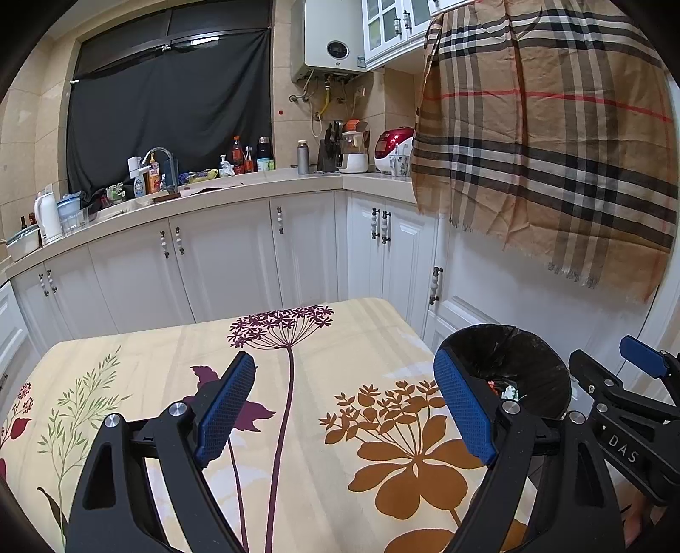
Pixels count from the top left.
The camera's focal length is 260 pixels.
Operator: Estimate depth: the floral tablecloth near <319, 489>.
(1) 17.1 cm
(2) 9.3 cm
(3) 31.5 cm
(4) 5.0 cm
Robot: (1)
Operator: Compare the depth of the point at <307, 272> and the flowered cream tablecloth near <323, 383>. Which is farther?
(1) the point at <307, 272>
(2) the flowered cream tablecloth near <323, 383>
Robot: (1)
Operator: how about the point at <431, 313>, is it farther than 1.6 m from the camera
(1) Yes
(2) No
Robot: (2)
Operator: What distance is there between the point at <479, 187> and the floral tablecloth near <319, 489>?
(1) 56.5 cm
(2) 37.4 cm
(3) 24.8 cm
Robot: (1)
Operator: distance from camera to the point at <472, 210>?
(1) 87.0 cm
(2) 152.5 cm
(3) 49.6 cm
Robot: (3)
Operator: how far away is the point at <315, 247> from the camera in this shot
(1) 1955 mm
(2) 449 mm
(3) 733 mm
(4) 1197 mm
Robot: (4)
